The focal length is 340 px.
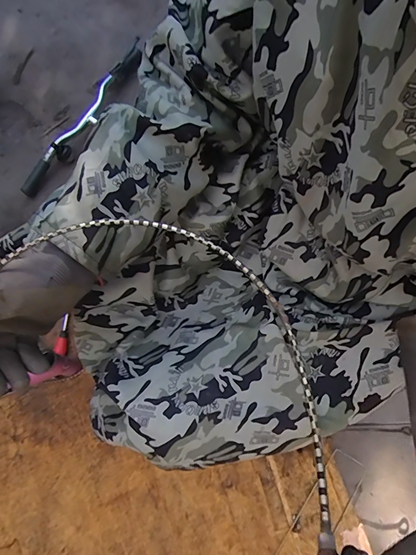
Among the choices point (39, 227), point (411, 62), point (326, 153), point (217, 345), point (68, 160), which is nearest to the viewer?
point (411, 62)

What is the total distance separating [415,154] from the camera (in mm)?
204

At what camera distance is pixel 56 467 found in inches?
30.66

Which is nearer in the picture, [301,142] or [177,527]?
[301,142]

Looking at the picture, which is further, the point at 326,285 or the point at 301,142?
the point at 326,285

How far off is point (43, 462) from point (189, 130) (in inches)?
31.58

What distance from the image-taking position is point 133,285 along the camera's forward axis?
40.0 cm

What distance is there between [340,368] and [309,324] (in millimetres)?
59

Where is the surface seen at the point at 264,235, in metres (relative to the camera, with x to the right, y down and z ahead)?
(0.068, -0.050, 0.411)

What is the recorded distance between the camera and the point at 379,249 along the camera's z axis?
283 millimetres

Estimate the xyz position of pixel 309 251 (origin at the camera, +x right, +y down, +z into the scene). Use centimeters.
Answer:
(11.7, -3.0, 39.5)

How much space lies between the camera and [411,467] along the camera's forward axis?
2.589 ft

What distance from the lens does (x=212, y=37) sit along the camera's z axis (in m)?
0.307

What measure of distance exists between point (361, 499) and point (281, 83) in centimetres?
88.7

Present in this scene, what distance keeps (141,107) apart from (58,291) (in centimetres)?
20.8

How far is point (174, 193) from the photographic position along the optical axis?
0.358 m

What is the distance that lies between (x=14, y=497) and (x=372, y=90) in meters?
0.981

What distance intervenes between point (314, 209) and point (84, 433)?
73.9 centimetres

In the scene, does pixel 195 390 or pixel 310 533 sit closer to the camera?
pixel 195 390

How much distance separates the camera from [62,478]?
774mm

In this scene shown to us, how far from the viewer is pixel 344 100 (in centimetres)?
25.0

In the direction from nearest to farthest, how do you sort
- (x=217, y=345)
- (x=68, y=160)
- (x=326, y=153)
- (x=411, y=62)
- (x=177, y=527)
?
(x=411, y=62) < (x=326, y=153) < (x=217, y=345) < (x=177, y=527) < (x=68, y=160)

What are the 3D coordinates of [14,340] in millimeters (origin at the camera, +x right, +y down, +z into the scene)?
(-189, 62, 336)
